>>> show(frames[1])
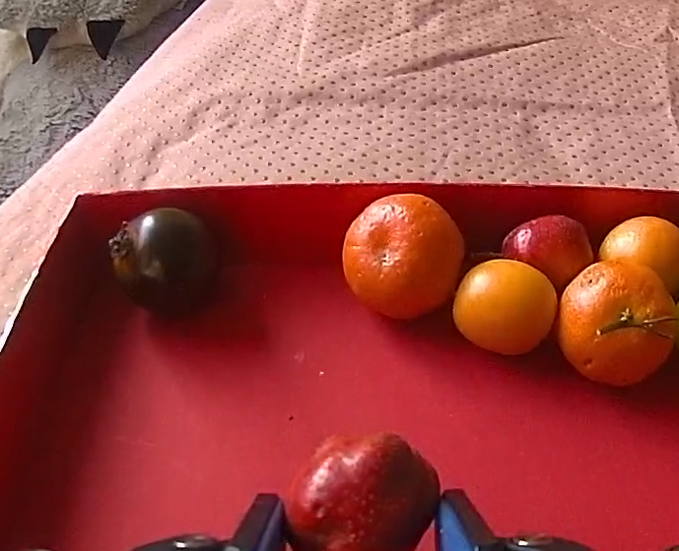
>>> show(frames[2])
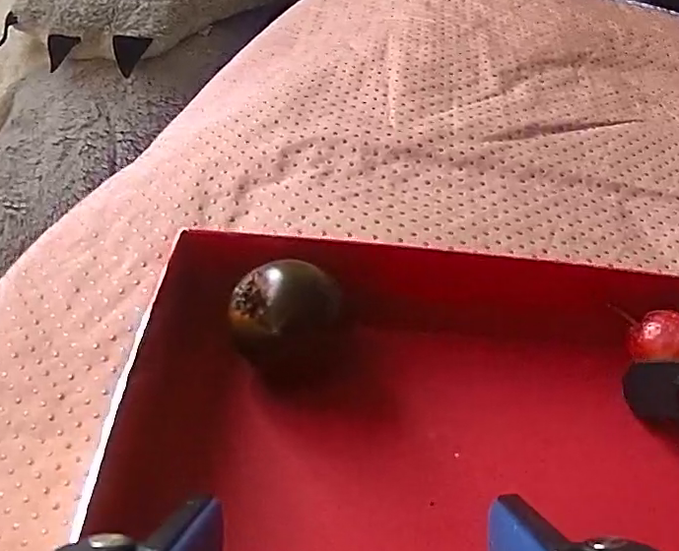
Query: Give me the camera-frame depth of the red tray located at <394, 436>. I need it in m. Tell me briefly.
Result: Approximately 0.220m.
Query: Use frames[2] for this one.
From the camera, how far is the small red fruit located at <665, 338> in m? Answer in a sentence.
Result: I'd say 0.230m.
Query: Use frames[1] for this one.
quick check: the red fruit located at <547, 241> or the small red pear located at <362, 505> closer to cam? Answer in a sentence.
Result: That would be the small red pear.
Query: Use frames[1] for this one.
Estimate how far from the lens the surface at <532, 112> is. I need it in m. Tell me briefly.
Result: About 0.351m from the camera.
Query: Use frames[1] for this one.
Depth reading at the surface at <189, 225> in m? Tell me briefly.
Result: Somewhere near 0.245m.
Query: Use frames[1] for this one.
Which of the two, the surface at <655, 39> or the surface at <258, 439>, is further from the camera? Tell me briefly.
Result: The surface at <655, 39>, by depth.
